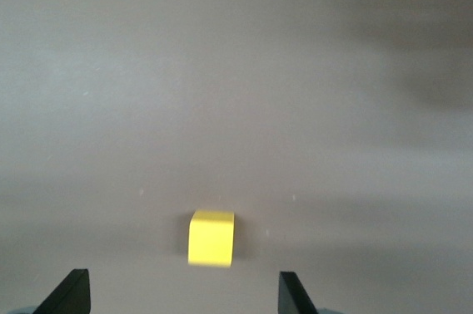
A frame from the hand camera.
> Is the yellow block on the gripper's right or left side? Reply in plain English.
To center on the yellow block, the arm must translate right.
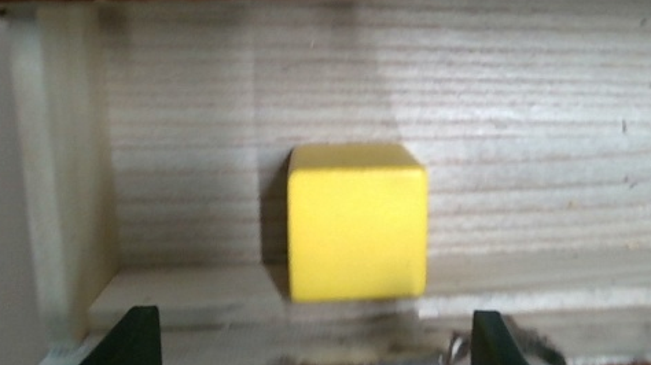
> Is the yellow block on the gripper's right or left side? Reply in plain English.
To center on the yellow block, the arm must translate right.
